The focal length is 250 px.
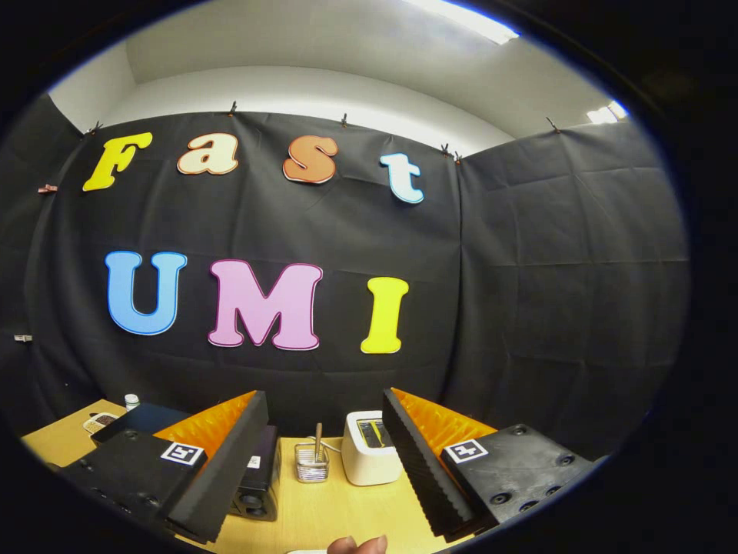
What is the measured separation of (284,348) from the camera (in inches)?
28.92

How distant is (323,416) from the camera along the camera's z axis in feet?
2.444

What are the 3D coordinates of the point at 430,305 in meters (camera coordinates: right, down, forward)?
(0.247, 0.127, 0.973)

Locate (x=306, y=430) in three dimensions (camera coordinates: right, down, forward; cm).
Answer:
(-19.8, 62.1, 71.3)

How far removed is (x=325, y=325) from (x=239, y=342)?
0.286 meters

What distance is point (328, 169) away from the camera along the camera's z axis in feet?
2.929

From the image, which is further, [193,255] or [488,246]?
[488,246]

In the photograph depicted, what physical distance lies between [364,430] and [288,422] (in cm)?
37.9

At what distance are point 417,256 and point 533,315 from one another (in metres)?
0.519

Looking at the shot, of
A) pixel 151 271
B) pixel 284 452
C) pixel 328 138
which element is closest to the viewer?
pixel 284 452

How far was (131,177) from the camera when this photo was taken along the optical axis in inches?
22.16

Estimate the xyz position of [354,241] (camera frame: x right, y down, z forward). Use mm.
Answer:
(-48, -145, 883)

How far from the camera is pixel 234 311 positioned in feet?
2.271

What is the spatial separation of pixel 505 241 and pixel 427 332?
1.721 feet

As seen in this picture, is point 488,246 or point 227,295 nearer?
point 227,295

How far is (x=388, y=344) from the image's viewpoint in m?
0.877

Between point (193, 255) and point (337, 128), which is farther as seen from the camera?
point (337, 128)

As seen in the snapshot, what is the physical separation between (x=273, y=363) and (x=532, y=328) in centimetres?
89.6

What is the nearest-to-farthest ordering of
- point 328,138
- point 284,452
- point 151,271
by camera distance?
point 284,452
point 151,271
point 328,138

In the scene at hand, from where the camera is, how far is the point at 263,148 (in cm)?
79.4

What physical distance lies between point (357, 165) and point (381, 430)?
3.422 feet

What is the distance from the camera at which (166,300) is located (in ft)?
1.992

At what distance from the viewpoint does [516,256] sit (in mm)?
855
